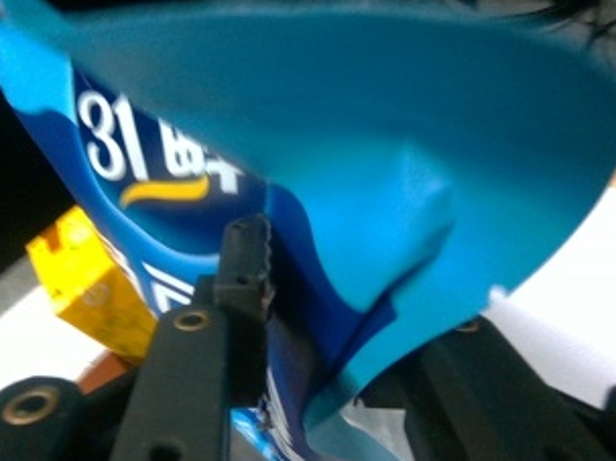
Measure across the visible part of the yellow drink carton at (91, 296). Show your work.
Real size: about 9.1 cm
Endpoints: (48, 230), (132, 358)
Size in the image = sqrt((132 - 48)^2 + (358 - 230)^2) = 153 px
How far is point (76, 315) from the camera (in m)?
0.23
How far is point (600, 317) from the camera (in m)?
0.23
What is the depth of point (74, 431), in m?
0.06
